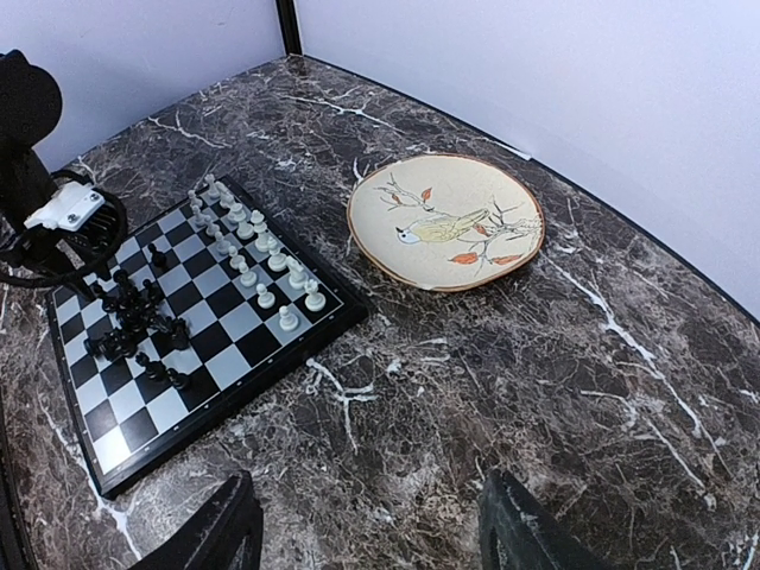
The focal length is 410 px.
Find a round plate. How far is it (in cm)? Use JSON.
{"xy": [444, 222], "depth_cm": 41.2}
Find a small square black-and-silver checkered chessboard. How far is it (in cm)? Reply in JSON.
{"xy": [133, 420], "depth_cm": 29.1}
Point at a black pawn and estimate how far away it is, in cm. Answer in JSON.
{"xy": [159, 260], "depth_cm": 39.8}
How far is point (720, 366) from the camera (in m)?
0.290
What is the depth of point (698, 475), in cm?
23.6
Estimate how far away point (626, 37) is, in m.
0.316
